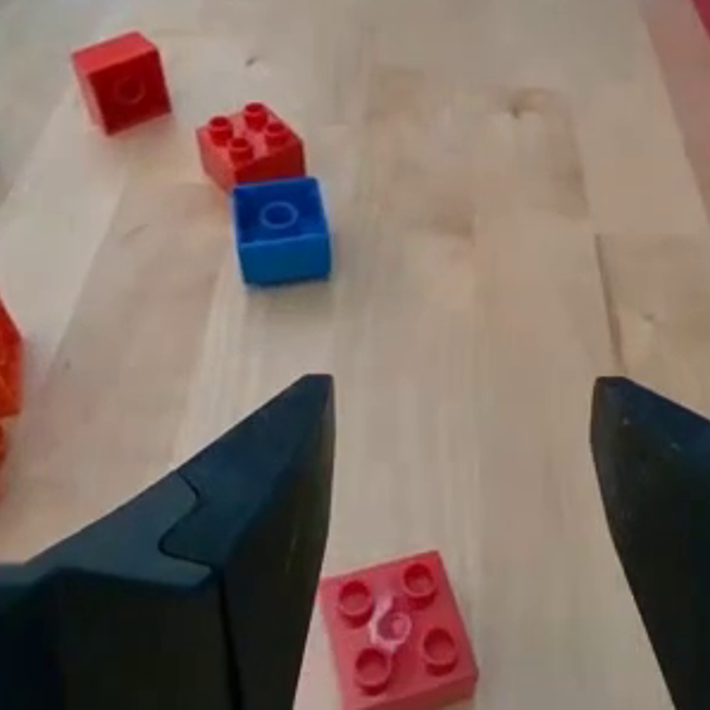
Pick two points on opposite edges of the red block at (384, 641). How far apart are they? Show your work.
True size ≈ 3.1 cm
Endpoints: (334, 654), (463, 622)
Apparent size = √((463 − 334)² + (654 − 622)²) = 133 px
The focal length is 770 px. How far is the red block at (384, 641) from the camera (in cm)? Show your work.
Distance from the camera = focal length × true size ÷ apparent size = 770 × 3.1 ÷ 133 = 17.9 cm
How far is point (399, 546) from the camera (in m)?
0.21
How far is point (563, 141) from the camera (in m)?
0.34
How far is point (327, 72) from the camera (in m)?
0.37
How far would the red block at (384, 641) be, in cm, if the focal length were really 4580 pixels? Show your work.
Distance from the camera = focal length × true size ÷ apparent size = 4580 × 3.1 ÷ 133 = 106.8 cm
